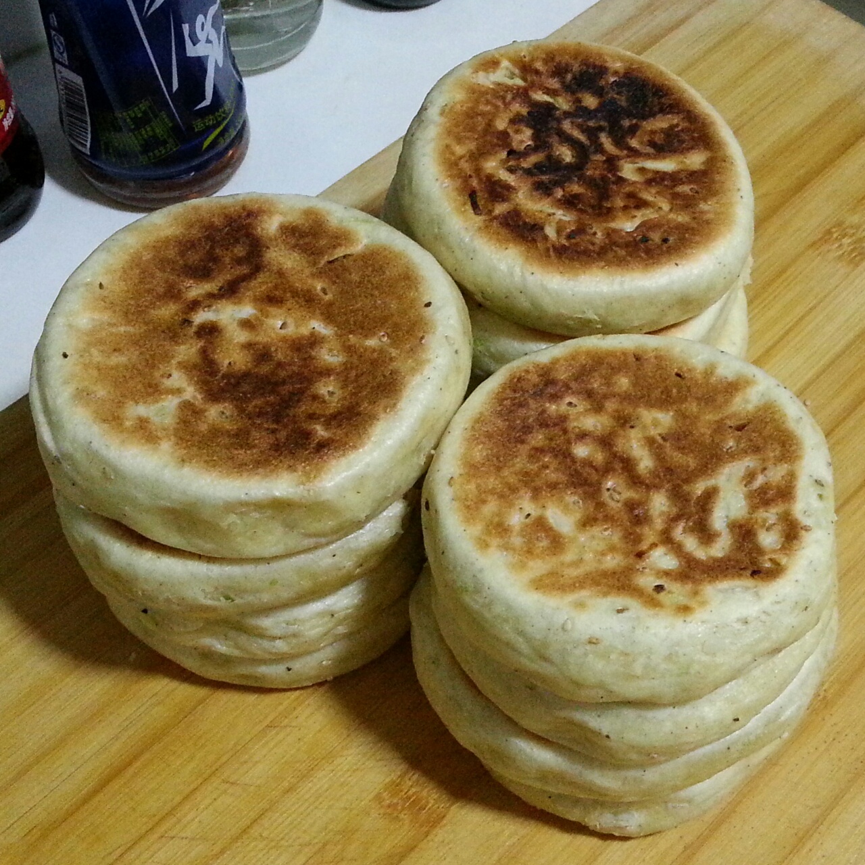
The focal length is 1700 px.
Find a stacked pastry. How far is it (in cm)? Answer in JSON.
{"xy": [626, 577], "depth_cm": 43.1}
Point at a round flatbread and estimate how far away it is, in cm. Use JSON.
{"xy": [249, 374], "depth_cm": 46.6}
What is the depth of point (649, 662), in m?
0.421
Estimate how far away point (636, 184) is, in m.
0.511
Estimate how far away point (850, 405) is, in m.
0.567
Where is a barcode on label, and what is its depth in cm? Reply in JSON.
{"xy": [73, 107], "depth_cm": 57.6}
